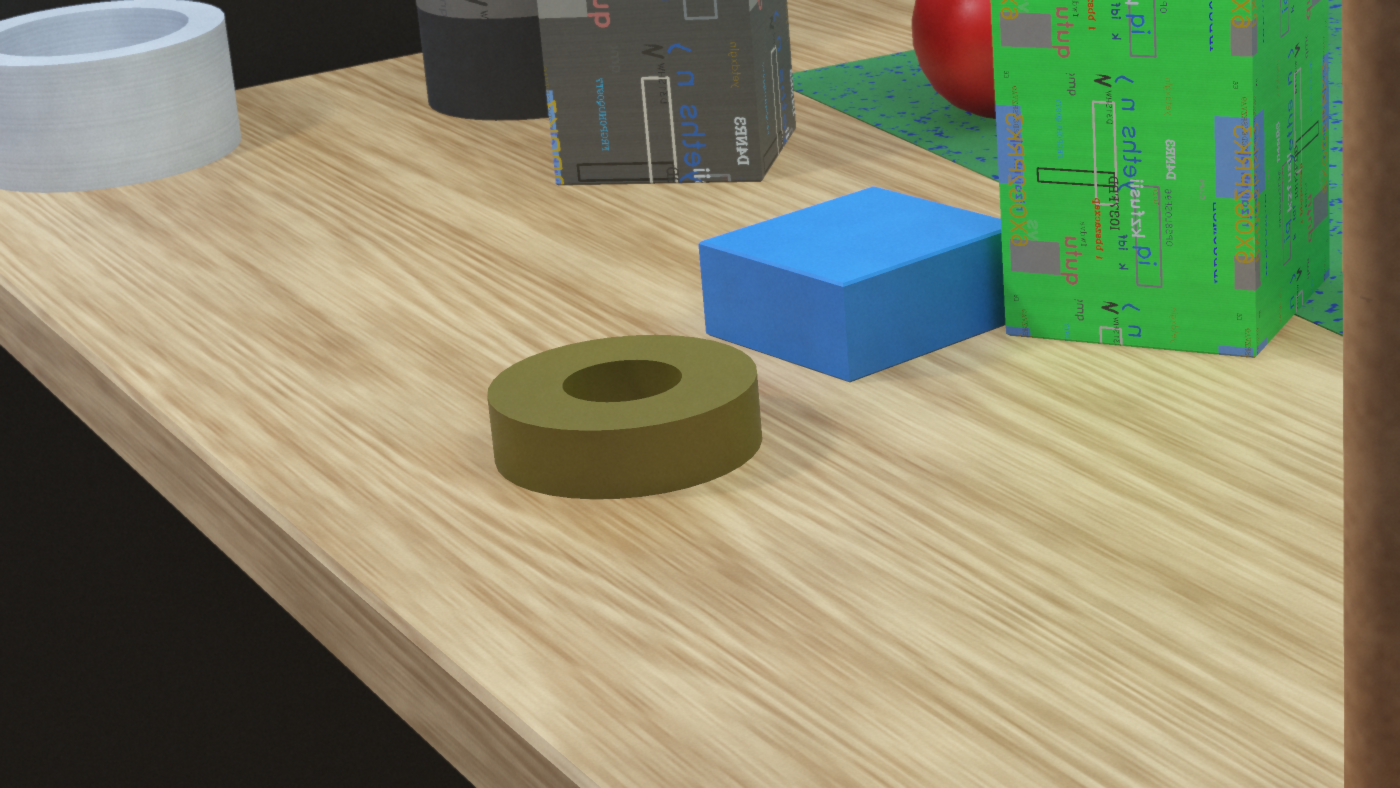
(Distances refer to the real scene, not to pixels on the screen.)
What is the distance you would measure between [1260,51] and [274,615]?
74.6 centimetres

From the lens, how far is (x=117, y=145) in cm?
105.1

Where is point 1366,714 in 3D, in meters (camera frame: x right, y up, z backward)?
(0.108, -0.052, -0.463)

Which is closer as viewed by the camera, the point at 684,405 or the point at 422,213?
the point at 684,405

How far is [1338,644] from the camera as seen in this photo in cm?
62.4

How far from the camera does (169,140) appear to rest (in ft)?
3.478

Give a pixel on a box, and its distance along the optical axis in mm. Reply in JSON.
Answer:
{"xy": [855, 282], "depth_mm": 792}

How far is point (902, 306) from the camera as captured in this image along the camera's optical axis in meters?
0.806

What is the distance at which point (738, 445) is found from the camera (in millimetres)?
747

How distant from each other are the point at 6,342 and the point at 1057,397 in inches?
15.20

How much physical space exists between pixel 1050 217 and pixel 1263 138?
0.210 feet

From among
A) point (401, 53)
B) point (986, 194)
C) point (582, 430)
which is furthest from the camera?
point (401, 53)

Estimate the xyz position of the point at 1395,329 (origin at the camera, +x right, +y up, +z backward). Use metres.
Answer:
(0.106, 0.010, -0.438)

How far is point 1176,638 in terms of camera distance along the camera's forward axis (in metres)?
0.633

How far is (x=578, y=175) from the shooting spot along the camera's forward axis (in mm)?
1007

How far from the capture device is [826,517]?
71.3 centimetres

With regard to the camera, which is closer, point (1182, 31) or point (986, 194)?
point (1182, 31)

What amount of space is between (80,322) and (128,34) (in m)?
0.248
